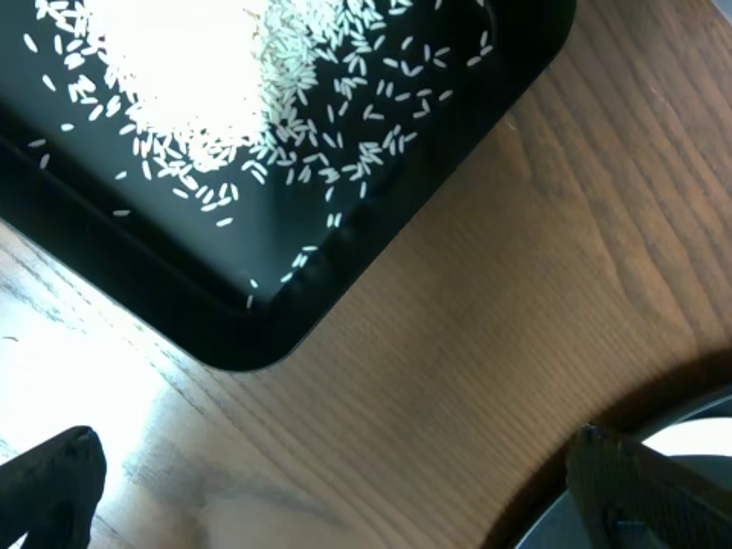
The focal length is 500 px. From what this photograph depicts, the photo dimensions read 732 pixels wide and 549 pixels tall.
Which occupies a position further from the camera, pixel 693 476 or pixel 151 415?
pixel 151 415

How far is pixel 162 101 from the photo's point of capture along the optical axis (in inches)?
7.22

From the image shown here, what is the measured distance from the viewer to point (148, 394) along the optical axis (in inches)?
8.45

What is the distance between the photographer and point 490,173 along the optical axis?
0.222 metres

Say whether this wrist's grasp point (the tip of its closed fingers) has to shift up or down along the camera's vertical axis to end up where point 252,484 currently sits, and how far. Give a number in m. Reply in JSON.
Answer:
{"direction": "down", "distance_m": 0.067}

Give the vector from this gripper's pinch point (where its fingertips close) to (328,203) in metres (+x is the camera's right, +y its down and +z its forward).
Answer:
(-0.009, -0.063, 0.112)

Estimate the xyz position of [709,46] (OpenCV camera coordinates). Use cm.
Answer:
(15.3, -10.2, 22.9)

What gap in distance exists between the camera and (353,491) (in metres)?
0.248

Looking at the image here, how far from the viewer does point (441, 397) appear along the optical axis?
0.245m

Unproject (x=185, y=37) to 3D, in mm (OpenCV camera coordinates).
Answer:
(-67, -88, 179)

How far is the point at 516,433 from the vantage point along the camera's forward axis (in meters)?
0.259

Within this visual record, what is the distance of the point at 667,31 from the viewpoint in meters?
0.223

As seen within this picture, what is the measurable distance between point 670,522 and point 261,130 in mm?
175

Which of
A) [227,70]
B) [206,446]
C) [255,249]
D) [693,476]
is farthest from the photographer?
[206,446]

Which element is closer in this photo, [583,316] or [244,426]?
[244,426]

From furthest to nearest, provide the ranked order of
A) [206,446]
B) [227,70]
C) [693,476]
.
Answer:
1. [206,446]
2. [227,70]
3. [693,476]

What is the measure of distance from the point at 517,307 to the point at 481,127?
3.68 inches

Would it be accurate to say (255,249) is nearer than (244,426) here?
Yes

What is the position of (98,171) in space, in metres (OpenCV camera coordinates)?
(-0.104, -0.040, 0.185)

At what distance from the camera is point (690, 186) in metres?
0.244

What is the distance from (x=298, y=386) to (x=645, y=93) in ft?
0.674

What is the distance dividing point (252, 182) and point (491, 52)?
11.1 cm

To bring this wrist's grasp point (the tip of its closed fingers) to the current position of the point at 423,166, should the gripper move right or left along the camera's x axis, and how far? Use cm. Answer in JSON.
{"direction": "right", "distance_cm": 2.9}

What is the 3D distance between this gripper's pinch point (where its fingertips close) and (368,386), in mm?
142

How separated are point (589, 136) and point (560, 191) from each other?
0.088 ft

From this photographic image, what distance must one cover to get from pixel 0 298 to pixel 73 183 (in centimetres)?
5.8

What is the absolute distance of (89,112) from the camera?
17.9 cm
